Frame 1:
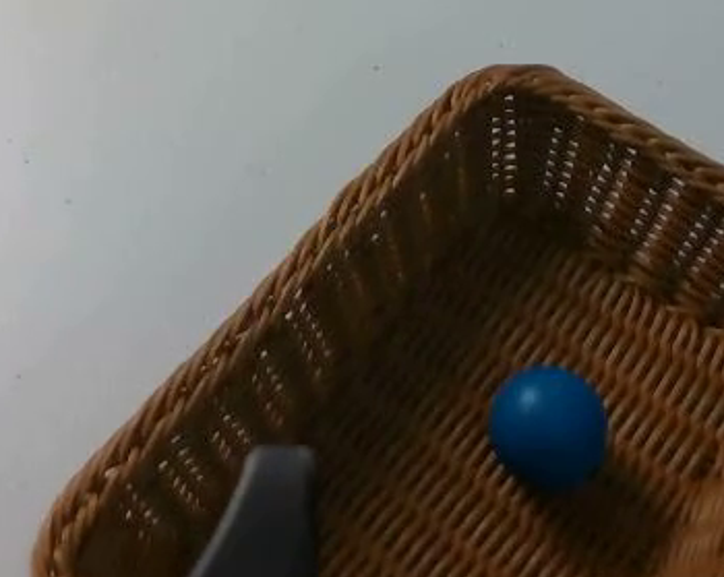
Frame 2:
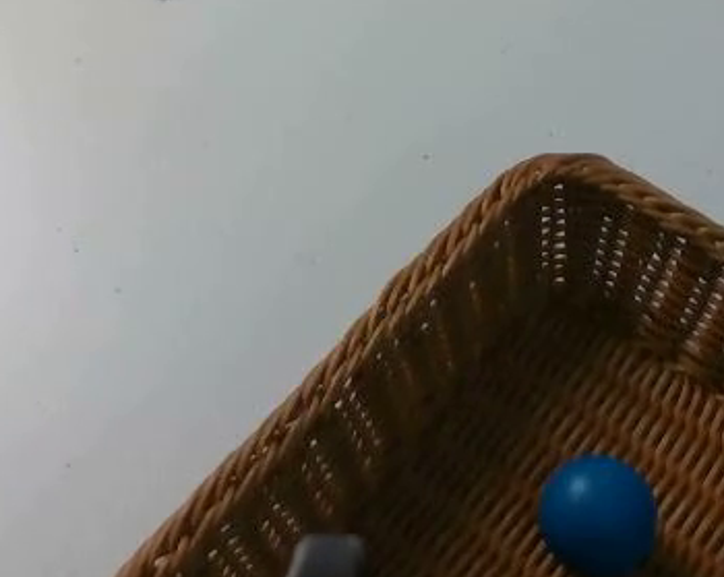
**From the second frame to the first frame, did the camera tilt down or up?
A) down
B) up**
A)

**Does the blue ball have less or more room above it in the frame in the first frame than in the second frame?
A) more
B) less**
B)

